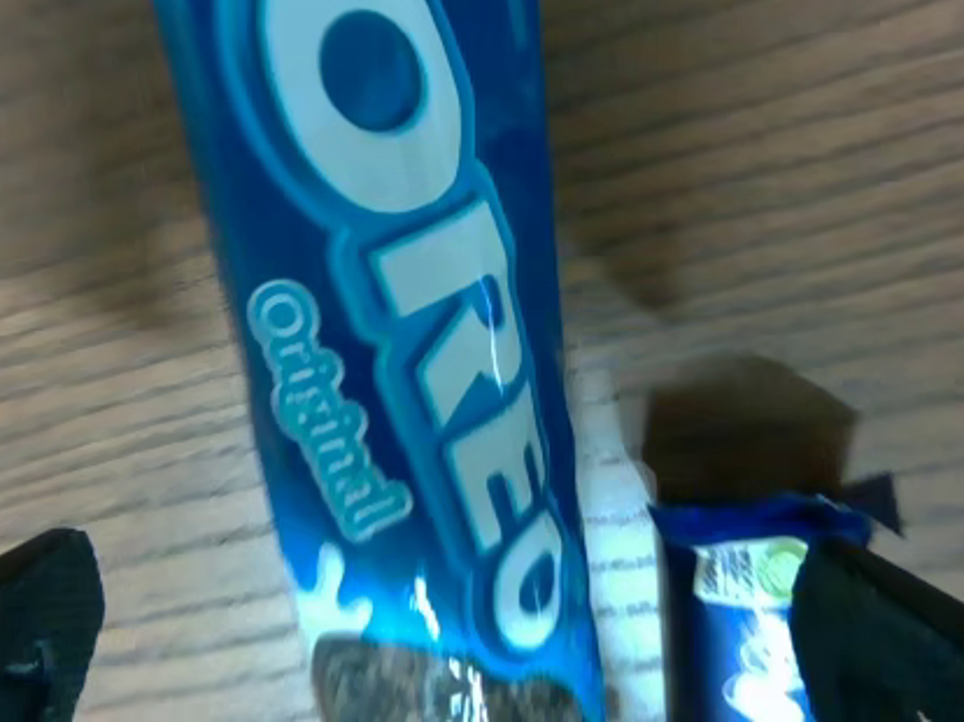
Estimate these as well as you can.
A curtain drawn sideways across the camera's view hides the small blue packet at x=739, y=606 sooner than the blue Oreo packet at x=385, y=282. Was it drawn from the right or left? Answer in JSON.

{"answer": "right"}

Would an on-camera flash light the small blue packet at x=739, y=606 less strongly than the blue Oreo packet at x=385, y=282? Answer in JSON.

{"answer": "yes"}

Does the small blue packet at x=739, y=606 lie within pixel columns width / 2 to width? Answer in JSON.

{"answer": "yes"}

With y pointing up, when moving the mouse from the blue Oreo packet at x=385, y=282 to the small blue packet at x=739, y=606, is the vertical offset positive or negative? Answer in JSON.

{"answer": "negative"}

Applying a synthetic depth-of-field filter focused right near the lens, which would lose more detail, the small blue packet at x=739, y=606 or the blue Oreo packet at x=385, y=282? Answer in JSON.

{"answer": "the small blue packet"}

